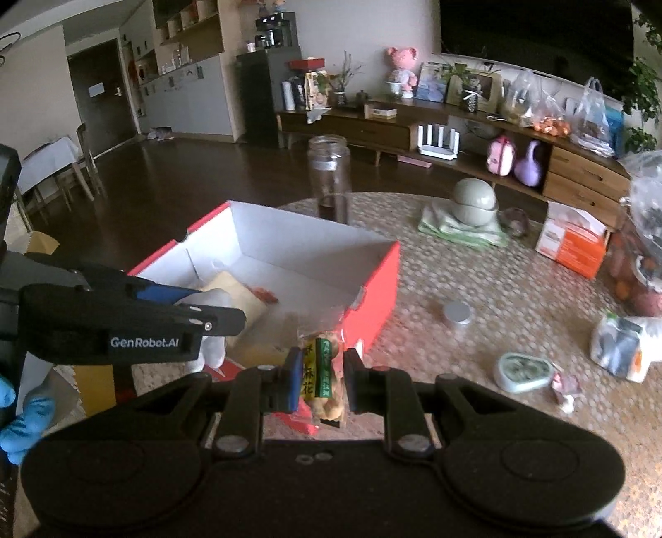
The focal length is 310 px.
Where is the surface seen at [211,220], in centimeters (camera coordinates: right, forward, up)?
(-17.2, 43.7, 9.4)

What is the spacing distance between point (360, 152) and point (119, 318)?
7.685ft

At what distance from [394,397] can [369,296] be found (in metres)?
0.228

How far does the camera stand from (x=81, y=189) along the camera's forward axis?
8.534 feet

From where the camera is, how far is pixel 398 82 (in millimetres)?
1680

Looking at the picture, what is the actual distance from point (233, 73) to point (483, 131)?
2.288m

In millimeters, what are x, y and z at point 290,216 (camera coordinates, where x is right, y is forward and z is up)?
(-47, 411, 90)

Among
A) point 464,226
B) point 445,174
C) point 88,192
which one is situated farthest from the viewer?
point 88,192

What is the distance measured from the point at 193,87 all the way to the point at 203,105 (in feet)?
0.987

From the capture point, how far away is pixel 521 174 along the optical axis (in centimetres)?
136.4

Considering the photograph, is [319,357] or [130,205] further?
[130,205]

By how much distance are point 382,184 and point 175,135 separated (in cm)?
326.2

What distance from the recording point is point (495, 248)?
493 mm

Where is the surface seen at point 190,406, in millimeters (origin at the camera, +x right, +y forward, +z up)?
(-34, 69, -31)

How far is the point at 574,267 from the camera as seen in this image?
16.66 inches

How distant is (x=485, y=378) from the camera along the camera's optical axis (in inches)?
12.43

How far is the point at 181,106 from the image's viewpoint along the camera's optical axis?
307.5 cm

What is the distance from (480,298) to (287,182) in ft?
5.868

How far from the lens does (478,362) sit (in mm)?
333

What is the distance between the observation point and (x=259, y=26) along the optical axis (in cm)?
196.3

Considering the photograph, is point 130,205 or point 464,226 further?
point 130,205

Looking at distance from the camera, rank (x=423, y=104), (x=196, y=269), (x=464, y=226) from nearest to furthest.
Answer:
1. (x=196, y=269)
2. (x=464, y=226)
3. (x=423, y=104)

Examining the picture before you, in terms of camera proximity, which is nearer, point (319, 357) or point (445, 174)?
point (319, 357)
